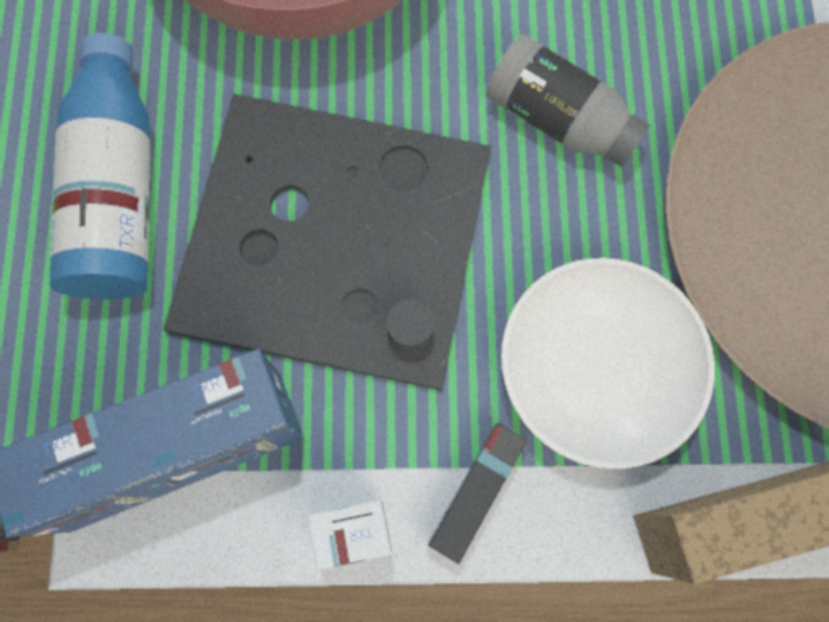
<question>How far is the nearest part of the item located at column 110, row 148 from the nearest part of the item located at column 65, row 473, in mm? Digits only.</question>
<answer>71</answer>
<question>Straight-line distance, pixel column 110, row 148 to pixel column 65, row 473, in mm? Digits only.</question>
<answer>182</answer>
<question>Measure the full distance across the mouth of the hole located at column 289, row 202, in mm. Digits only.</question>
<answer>23</answer>
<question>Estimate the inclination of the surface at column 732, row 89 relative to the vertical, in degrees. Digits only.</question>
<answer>66</answer>
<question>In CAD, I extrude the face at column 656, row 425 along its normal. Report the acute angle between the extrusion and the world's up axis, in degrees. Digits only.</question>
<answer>41</answer>
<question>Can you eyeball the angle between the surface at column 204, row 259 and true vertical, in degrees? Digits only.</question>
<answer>90</answer>
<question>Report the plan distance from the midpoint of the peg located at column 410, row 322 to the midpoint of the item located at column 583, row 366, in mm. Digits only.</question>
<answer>112</answer>
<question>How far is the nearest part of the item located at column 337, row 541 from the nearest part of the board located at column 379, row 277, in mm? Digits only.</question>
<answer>68</answer>
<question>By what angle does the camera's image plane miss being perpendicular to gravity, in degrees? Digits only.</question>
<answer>14</answer>
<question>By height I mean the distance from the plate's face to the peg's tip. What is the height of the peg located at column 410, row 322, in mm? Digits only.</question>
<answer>22</answer>
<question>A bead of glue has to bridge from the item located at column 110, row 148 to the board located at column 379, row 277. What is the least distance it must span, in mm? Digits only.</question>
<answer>15</answer>
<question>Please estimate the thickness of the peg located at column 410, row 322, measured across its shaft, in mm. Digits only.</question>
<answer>26</answer>
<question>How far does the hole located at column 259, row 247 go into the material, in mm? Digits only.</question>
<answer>7</answer>
